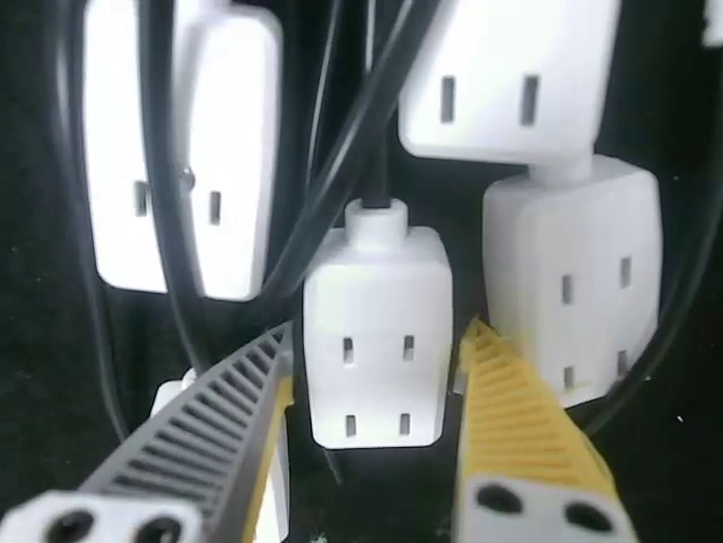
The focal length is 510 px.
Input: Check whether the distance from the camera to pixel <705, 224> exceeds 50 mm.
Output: yes
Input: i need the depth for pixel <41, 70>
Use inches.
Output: about 4 in
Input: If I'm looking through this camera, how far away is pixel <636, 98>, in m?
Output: about 0.10 m
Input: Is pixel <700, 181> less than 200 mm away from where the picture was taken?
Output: yes
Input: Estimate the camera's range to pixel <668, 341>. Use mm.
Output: about 120 mm
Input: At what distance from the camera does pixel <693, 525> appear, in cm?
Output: about 16 cm
